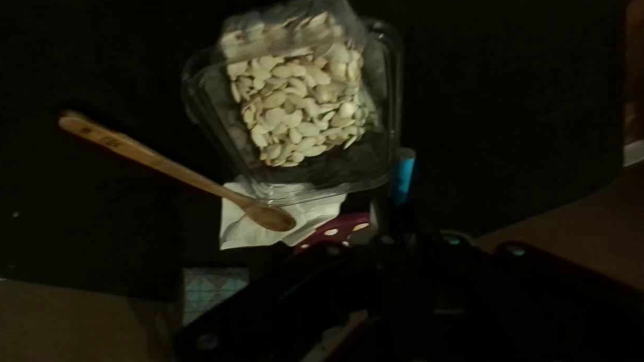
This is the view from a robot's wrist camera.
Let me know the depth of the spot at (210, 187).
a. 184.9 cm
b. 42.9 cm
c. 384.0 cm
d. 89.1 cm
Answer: b. 42.9 cm
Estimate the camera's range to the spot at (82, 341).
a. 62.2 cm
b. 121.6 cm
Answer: a. 62.2 cm
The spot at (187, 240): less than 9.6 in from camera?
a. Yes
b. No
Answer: b. No
